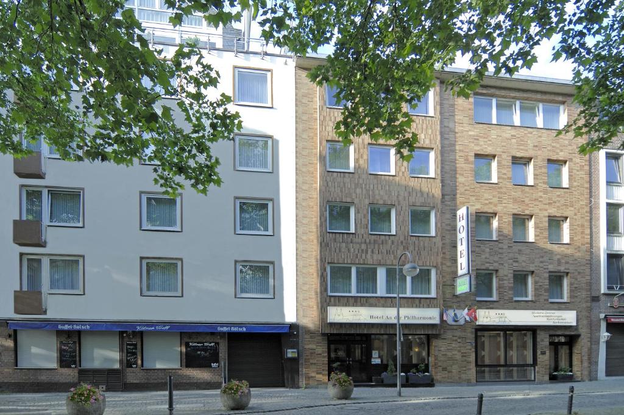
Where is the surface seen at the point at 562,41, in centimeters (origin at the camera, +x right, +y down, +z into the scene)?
(460, -305, 1433)

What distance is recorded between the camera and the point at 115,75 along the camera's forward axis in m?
12.4

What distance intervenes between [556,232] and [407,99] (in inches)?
853

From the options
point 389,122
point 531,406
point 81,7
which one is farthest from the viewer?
point 531,406

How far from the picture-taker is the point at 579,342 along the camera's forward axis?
3331cm

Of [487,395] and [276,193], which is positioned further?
[276,193]

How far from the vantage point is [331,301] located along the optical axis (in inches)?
1187

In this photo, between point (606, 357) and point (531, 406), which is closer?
point (531, 406)

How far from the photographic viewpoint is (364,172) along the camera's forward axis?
31.3 meters

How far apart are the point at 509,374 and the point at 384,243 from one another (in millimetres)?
7849

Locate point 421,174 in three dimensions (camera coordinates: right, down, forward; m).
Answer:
(4.51, -1.34, 31.95)

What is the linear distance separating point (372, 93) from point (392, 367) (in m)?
19.0

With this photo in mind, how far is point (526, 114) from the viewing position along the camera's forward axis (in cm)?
3394

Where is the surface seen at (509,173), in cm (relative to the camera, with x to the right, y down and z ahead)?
(835, -146, 3300)

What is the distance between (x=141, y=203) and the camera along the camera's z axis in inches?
1155

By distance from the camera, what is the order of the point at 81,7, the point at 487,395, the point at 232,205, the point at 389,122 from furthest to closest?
the point at 232,205, the point at 487,395, the point at 389,122, the point at 81,7

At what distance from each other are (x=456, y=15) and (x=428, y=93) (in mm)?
19050

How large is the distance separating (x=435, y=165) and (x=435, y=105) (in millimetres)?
2510

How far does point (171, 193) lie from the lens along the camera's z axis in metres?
17.3

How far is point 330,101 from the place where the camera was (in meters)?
31.2

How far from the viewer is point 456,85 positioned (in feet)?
47.6

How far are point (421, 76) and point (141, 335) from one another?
61.0ft

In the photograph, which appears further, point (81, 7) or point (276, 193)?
point (276, 193)
